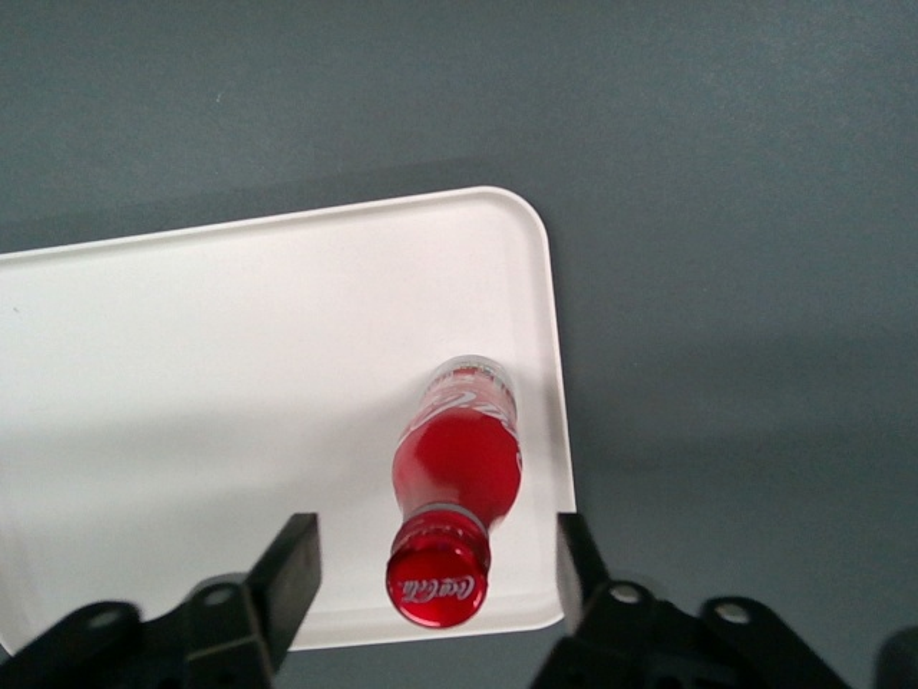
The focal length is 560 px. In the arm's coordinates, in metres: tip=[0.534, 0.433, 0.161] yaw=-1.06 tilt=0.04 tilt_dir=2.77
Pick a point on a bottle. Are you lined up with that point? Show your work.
Bottle: at (456, 465)
Going straight down, the gripper lands at: (431, 535)
Error right in the picture ≈ 0.005 m
Error up in the picture ≈ 0.005 m
Picture right, in the arm's axes = (cos(yaw), sin(yaw)) = (cos(-1.06), sin(-1.06)) = (0.489, -0.872)
Picture up, in the arm's axes = (-sin(yaw), cos(yaw)) = (0.872, 0.489)
Move = error right · picture right + error up · picture up = 0.005 · (0.489, -0.872) + 0.005 · (0.872, 0.489) = (0.007, -0.002) m
Target = tip + move = (0.534, 0.433) + (0.007, -0.002) = (0.541, 0.431) m
Length of the move = √(0.007² + (-0.002)²) = 0.007 m
Lined up (within 0.02 m)? 0.007 < 0.02, so yes
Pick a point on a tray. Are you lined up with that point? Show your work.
Tray: at (211, 381)
Going straight down, the gripper lands at: (431, 535)
Error right in the picture ≈ -0.149 m
Error up in the picture ≈ 0.007 m
Picture right, in the arm's axes = (cos(yaw), sin(yaw)) = (cos(-1.06), sin(-1.06)) = (0.489, -0.872)
Picture up, in the arm's axes = (-sin(yaw), cos(yaw)) = (0.872, 0.489)
Move = error right · picture right + error up · picture up = -0.149 · (0.489, -0.872) + 0.007 · (0.872, 0.489) = (-0.067, 0.133) m
Target = tip + move = (0.534, 0.433) + (-0.067, 0.133) = (0.467, 0.566) m
Length of the move = √((-0.067)² + 0.133²) = 0.149 m
Lined up (within 0.02 m)? 0.149 ≥ 0.02, so no
